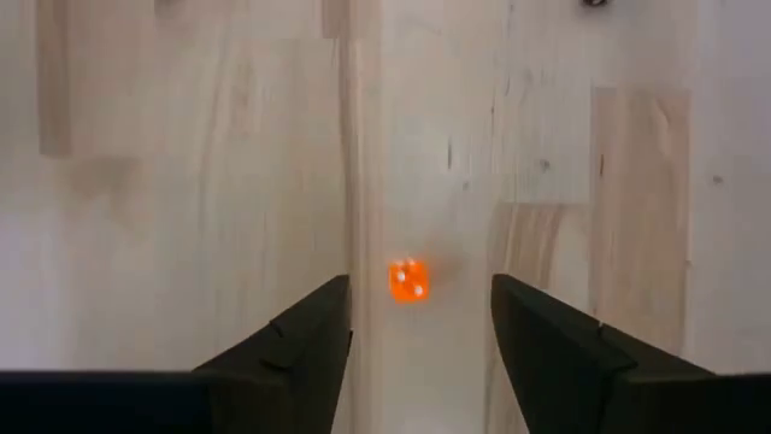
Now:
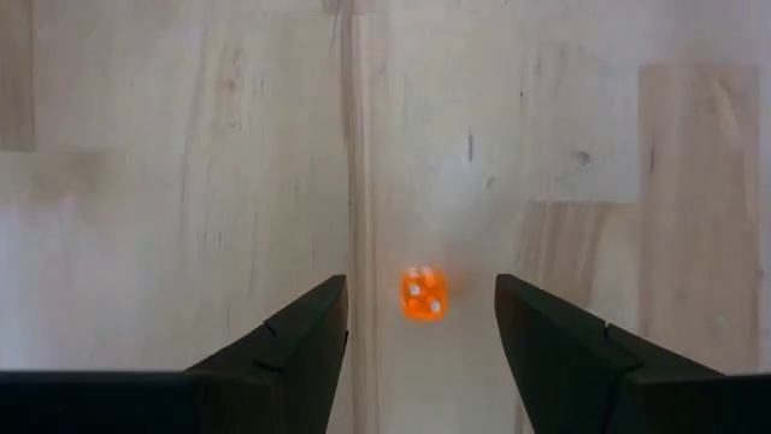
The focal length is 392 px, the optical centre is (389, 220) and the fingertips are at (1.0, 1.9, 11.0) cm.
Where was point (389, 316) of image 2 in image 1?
[380, 299]
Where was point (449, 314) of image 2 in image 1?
[432, 297]
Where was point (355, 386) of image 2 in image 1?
[351, 367]
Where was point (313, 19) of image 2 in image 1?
[317, 43]
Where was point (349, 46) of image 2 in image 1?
[347, 66]
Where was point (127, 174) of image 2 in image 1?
[151, 177]
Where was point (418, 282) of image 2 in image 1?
[404, 269]
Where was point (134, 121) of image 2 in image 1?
[157, 130]
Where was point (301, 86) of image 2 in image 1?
[305, 100]
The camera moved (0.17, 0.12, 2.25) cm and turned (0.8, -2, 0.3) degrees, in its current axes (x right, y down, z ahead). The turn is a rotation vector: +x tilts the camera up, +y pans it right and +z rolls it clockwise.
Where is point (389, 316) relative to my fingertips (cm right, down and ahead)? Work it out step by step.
Same point in image 1: (380, 299)
Lens distortion: small, but there's too little parallax to triangulate reliably
Depth by eye ~ 13.3 cm
Right of the camera = (x - centre x) * depth / focal length = (389 - 389) * 13.3 / 392 = 0.0 cm
Down from the camera = (y - centre y) * depth / focal length = (316 - 220) * 13.3 / 392 = 3.3 cm
Offset = (right, down, depth) - fingertips = (0.0, 3.3, 13.3) - (1.0, 1.9, 11.0) = (-1.0, 1.4, 2.3) cm
Would the fingertips close on that exact spot? no
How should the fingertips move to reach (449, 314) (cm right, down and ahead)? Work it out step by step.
Same point in image 1: (432, 297)
Lens distortion: small
With the camera's turn undone = (432, 297) rotated by (-0.8, 2, -0.3) degrees = (446, 303)
Shift in y = 303 - 314 = -11 px
Pixels from centre = 303 - 220 = 83 px
Depth = (focal length * move down - pixels from centre * move ahead) / shift = (392 * 0.12 - 83 * 2.25) / (-11) = (47.04 - 186.75) / (-11) = -139.71 / (-11) = 12.7 cm
Right of the camera = (x - centre x) * depth / focal length = (449 - 389) * 12.7 / 392 = 1.9 cm
Down from the camera = (y - centre y) * depth / focal length = (314 - 220) * 12.7 / 392 = 3.0 cm
Offset = (right, down, depth) - fingertips = (1.9, 3.0, 12.7) - (1.0, 1.9, 11.0) = (0.9, 1.1, 1.7) cm
Would the fingertips close on that exact spot? maybe
